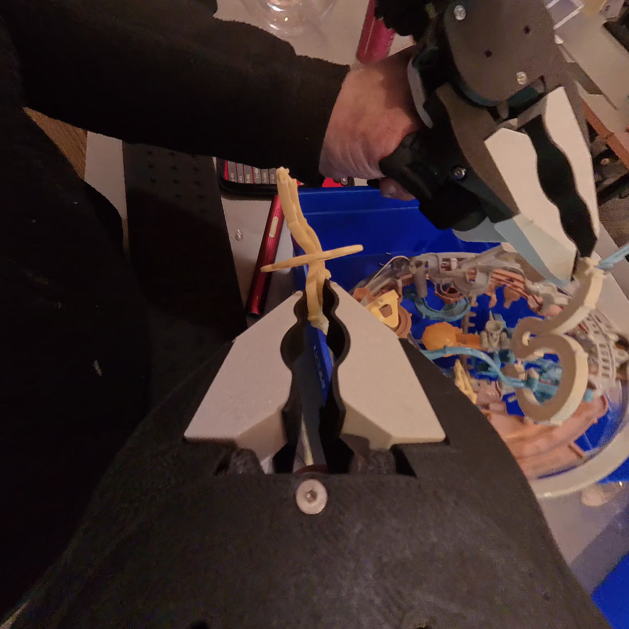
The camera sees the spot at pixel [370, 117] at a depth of 152 mm.
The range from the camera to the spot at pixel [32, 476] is 120 mm.
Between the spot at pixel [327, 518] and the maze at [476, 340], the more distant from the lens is the maze at [476, 340].
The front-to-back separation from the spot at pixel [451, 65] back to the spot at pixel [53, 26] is 28 mm.
